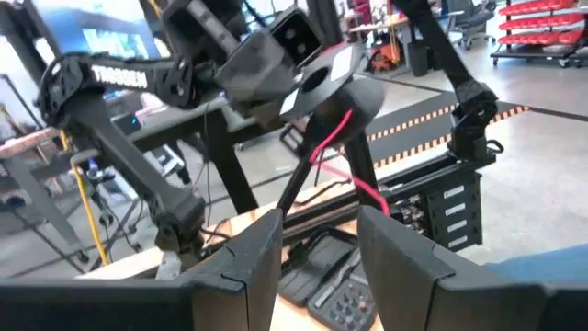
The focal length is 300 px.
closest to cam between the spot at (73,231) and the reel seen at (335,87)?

the reel seen at (335,87)

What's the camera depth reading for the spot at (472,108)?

approx. 0.58m

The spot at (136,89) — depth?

approx. 0.39m

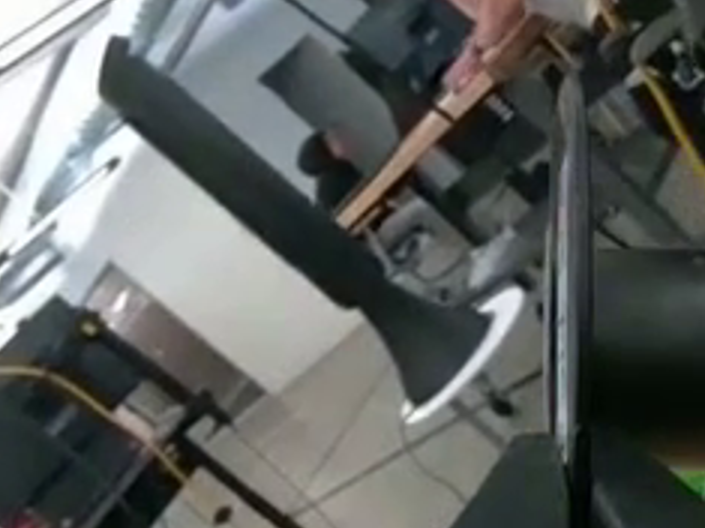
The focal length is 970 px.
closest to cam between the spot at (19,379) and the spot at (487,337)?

the spot at (487,337)

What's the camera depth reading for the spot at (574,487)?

approx. 0.09m

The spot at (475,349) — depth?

approx. 2.05m

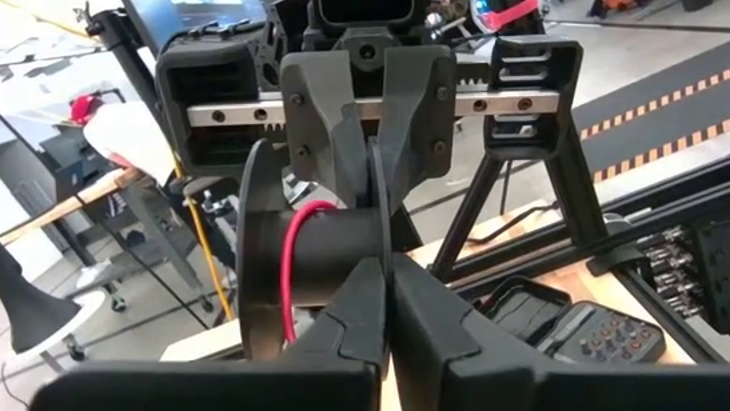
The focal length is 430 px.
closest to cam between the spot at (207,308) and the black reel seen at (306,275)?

the black reel seen at (306,275)

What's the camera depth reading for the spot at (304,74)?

approx. 0.17m

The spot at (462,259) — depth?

approx. 0.64m

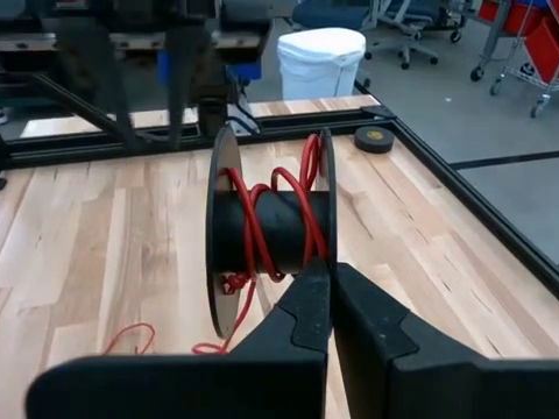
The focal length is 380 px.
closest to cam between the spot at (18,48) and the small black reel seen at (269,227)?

the small black reel seen at (269,227)

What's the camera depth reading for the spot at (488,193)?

approx. 1.94m

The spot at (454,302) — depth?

approx. 0.45m

